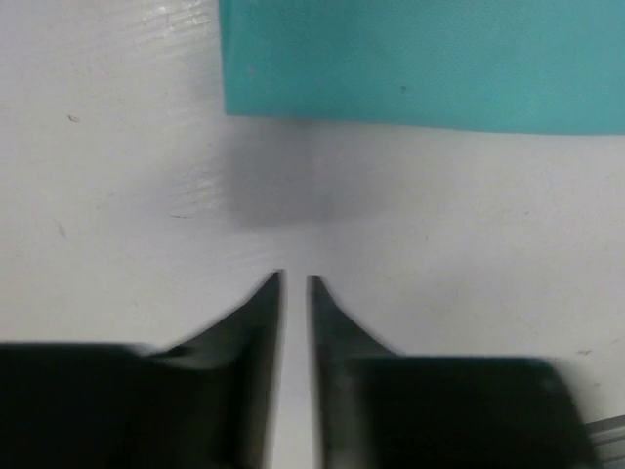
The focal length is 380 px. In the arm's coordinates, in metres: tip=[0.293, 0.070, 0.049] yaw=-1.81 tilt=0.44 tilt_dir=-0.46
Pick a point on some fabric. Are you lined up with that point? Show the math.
Fabric: at (495, 65)
Going straight down, the gripper lands at: (290, 235)
Gap right in the picture ≈ 0.085 m
Gap up in the picture ≈ 0.077 m
Picture right, in the arm's axes = (cos(yaw), sin(yaw)) = (cos(-1.81), sin(-1.81)) = (-0.237, -0.972)
Picture up, in the arm's axes = (-sin(yaw), cos(yaw)) = (0.972, -0.237)
Move = gap right · picture right + gap up · picture up = 0.085 · (-0.237, -0.972) + 0.077 · (0.972, -0.237) = (0.055, -0.101) m
New position = tip + move = (0.293, 0.070) + (0.055, -0.101) = (0.348, -0.031) m
Length of the move = √(0.055² + (-0.101)²) = 0.115 m
Lined up (within 0.02 m)? 0.115 ≥ 0.02, so no
